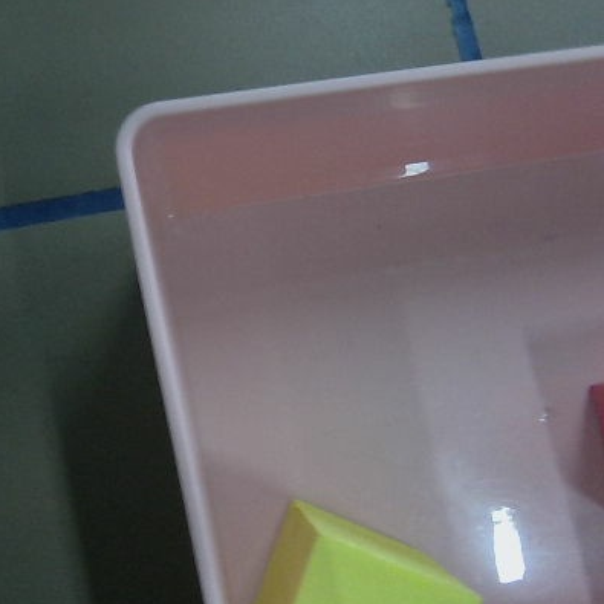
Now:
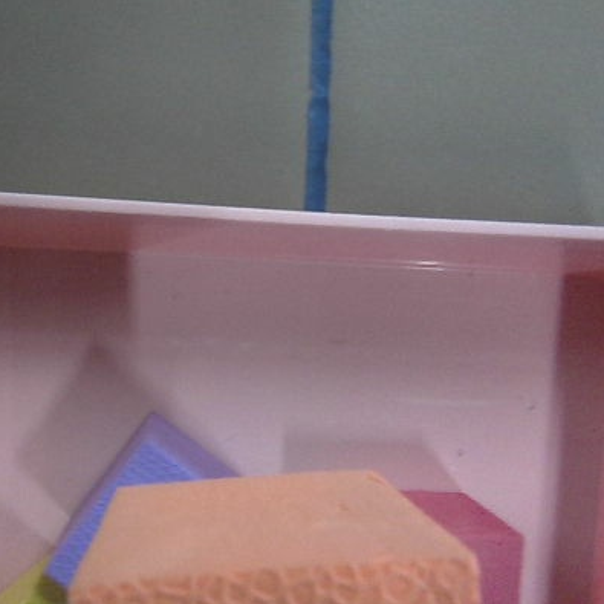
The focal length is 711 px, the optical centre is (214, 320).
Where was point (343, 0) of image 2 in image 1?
out of view
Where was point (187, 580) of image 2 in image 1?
moved
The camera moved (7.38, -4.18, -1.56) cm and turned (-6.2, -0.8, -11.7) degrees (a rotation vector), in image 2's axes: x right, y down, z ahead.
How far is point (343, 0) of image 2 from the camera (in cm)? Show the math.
Match in image 1: out of view, so can't triangulate
Estimated depth: about 32.9 cm
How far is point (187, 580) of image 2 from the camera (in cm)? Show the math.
Match in image 1: it moved, so can't triangulate
Estimated depth: about 12.7 cm
